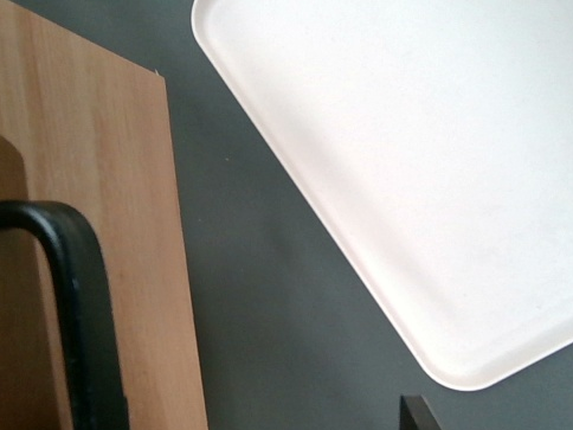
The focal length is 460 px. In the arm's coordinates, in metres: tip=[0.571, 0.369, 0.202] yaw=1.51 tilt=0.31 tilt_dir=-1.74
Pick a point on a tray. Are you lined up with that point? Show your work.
Tray: pixel (462, 115)
Where the gripper would land: (364, 287)
Gap right in the image ≈ 0.072 m
Gap up in the image ≈ 0.129 m
Image right, in the arm's axes = (cos(yaw), sin(yaw)) = (cos(1.51), sin(1.51)) = (0.061, 0.998)
Image up, in the arm's axes = (-sin(yaw), cos(yaw)) = (-0.998, 0.061)
Move = gap right · image right + gap up · image up = 0.072 · (0.061, 0.998) + 0.129 · (-0.998, 0.061) = (-0.124, 0.080) m
Target = tip + move = (0.571, 0.369) + (-0.124, 0.080) = (0.447, 0.449) m
Length of the move = √((-0.124)² + 0.080²) = 0.148 m
Lined up (within 0.02 m)? 0.148 ≥ 0.02, so no
